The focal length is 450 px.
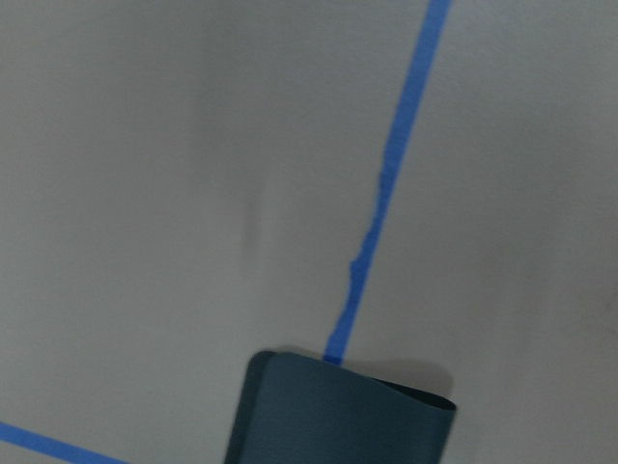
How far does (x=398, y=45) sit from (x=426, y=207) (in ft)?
0.26

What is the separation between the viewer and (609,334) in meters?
0.21

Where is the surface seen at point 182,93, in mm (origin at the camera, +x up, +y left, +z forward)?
(69, 64, 224)

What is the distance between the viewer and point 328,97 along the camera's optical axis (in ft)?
0.71

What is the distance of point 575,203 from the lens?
0.21 metres

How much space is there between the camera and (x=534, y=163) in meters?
0.21

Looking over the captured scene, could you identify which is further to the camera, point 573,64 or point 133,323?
point 133,323

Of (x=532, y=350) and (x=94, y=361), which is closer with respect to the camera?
(x=532, y=350)

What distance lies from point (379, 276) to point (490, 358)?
0.221 feet

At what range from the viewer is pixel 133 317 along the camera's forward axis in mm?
235

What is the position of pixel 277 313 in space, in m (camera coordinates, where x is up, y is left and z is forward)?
(-0.043, 0.016, 0.228)

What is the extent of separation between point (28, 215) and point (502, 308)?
0.25 metres

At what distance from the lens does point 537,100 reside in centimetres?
20.9

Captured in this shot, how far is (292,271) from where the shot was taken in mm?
226

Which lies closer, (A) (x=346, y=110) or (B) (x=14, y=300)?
(A) (x=346, y=110)

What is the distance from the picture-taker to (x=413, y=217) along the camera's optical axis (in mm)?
218

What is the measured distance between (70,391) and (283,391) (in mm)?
119

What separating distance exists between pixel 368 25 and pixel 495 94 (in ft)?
0.23

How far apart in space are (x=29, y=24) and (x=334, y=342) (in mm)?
227

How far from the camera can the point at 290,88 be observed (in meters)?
0.22

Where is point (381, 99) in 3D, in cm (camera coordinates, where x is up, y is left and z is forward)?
(6.4, -3.5, 21.5)
